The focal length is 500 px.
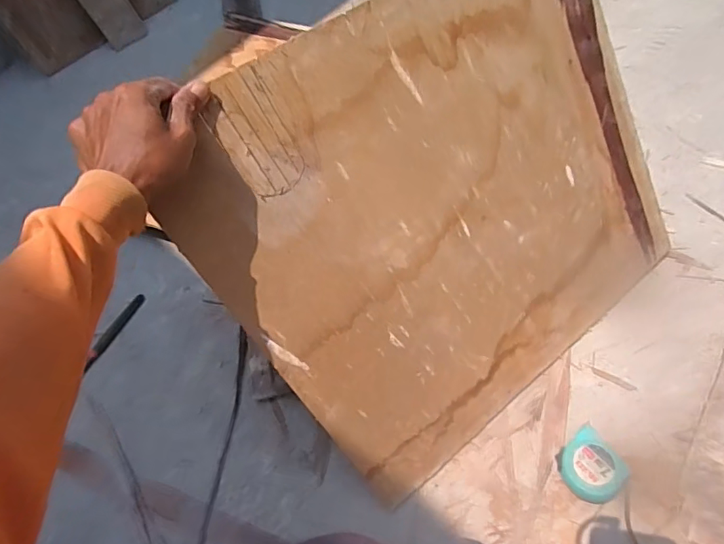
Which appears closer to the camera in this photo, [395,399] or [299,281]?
[299,281]

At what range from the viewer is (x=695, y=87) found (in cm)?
95.9

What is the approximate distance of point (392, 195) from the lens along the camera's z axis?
55.5cm

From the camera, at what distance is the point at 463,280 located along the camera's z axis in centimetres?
62.8

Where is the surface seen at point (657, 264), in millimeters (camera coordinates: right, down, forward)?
(468, -14, 765)

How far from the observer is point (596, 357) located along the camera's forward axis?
28.46 inches

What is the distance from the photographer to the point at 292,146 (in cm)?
49.5

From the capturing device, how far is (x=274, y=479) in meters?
0.710

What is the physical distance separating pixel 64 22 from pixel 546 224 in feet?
3.818

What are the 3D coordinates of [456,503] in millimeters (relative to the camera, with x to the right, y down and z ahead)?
(126, 302, 658)

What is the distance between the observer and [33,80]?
1.192m

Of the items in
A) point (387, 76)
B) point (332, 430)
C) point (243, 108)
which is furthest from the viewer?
point (332, 430)

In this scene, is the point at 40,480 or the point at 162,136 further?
the point at 162,136

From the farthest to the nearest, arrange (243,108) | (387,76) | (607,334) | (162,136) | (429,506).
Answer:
(607,334), (429,506), (387,76), (243,108), (162,136)

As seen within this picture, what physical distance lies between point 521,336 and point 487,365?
67 mm

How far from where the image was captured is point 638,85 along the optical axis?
98.0 centimetres

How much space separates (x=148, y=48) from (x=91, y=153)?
3.224ft

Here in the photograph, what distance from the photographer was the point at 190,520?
695 millimetres

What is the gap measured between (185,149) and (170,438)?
502 mm

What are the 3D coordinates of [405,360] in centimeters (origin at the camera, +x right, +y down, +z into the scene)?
(5.5, 10.7, 61.6)

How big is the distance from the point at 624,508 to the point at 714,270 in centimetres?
40.4

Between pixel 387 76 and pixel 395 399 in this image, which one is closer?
pixel 387 76

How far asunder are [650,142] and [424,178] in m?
0.608
